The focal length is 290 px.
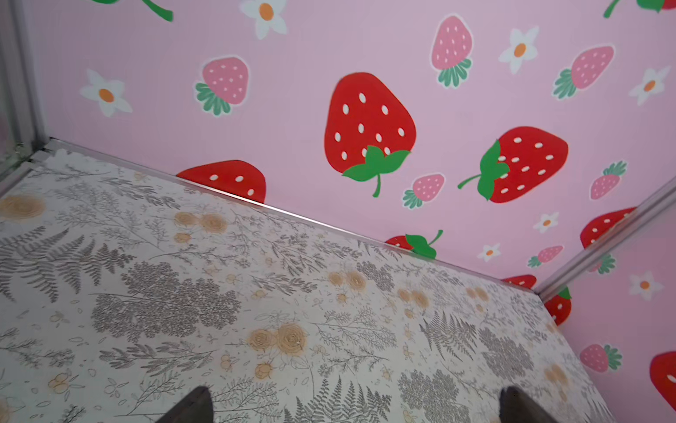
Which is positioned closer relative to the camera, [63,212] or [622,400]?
[63,212]

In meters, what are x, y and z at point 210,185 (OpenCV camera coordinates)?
(-0.237, -0.043, 0.578)

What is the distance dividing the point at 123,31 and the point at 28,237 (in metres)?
0.273

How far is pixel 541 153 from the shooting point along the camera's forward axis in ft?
1.917

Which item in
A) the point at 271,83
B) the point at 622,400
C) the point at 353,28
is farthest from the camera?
the point at 622,400

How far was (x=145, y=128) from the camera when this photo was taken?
511mm

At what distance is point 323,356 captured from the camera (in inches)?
16.09

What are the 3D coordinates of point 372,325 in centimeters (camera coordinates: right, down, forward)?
(6.0, 18.1, 48.3)

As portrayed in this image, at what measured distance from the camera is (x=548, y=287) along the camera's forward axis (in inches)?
32.63

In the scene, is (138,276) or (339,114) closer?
(138,276)

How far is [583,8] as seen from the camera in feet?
1.453

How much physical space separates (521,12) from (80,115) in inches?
27.04

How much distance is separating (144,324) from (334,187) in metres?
0.370

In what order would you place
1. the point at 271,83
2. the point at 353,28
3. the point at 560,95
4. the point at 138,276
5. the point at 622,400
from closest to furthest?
1. the point at 138,276
2. the point at 353,28
3. the point at 271,83
4. the point at 560,95
5. the point at 622,400

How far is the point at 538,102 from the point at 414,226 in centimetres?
32.5

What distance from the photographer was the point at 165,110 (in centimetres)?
49.7

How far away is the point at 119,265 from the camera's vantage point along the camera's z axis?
39.0 cm

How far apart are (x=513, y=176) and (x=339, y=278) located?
0.425 metres

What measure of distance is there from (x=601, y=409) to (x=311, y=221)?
0.736 m

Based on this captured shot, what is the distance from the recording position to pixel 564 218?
688 mm

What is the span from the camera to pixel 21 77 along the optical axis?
0.443 meters

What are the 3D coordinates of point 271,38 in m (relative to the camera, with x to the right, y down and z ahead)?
(-0.093, -0.230, 0.449)
